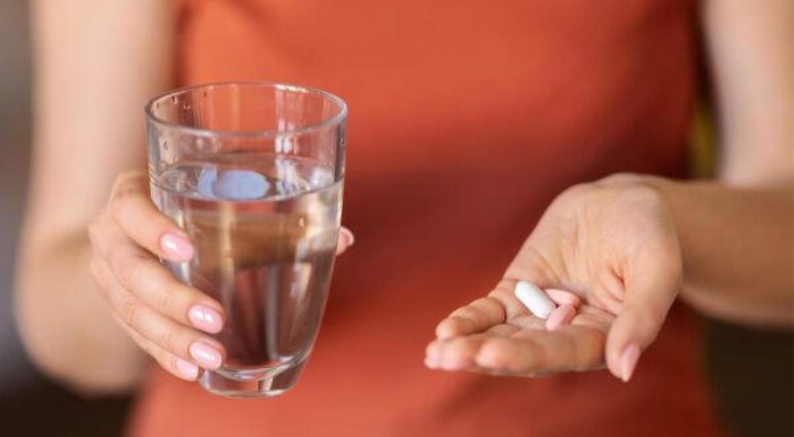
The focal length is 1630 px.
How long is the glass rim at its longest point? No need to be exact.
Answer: 8 centimeters
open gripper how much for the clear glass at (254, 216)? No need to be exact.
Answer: 7 centimeters
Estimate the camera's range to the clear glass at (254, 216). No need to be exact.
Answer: 65 centimeters
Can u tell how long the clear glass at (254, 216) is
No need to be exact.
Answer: 13 centimeters
